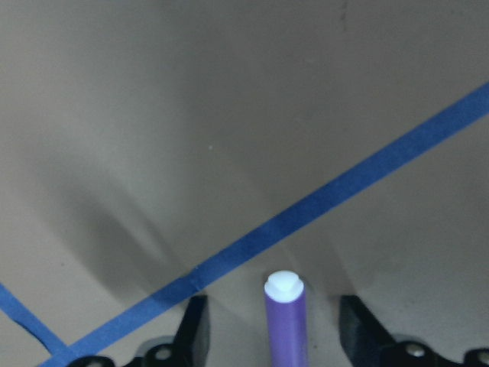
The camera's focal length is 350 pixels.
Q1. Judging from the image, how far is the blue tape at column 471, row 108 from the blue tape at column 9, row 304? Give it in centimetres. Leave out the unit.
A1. 19.5

